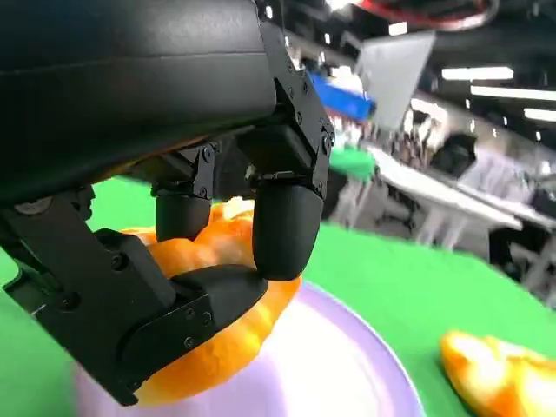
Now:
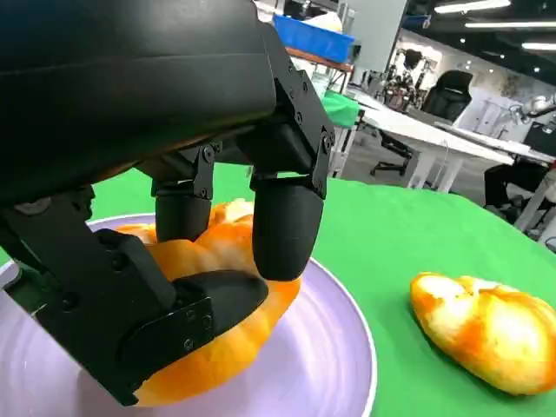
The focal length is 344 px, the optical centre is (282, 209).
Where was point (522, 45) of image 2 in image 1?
[524, 114]
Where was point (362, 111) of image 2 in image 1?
[377, 168]
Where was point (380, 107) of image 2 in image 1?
[388, 159]
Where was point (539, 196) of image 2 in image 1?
[544, 261]
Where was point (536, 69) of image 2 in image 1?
[538, 135]
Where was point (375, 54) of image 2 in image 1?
[390, 113]
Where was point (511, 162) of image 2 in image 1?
[516, 224]
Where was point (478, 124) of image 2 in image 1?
[482, 183]
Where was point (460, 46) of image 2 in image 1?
[465, 110]
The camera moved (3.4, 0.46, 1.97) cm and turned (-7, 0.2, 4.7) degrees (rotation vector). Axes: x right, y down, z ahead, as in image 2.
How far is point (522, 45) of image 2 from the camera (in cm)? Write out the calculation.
Same point in image 1: (524, 114)
Lens distortion: small
Corrected for the turn = (524, 114) rotated by (7, -0.2, -4.7) degrees = (523, 47)
Disparity in y = 47 − 45 = 2 px, too small to triangulate
Depth by eye ≈ 436.7 cm
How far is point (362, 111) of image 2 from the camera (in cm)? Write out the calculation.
Same point in image 1: (377, 168)
Lens distortion: small
Corrected for the turn = (377, 168) rotated by (7, -0.2, -4.7) degrees = (372, 117)
Disparity in x = 372 − 362 = 10 px
Pixels from centre = 372 − 282 = 90 px
Depth = (focal length × move right − pixels from centre × move ahead) / disparity = (344 × 3.4 − 90 × 1.97) / 10 = (1169.6 − 177.3) / 10 = 992.3 / 10 = 99.2 cm
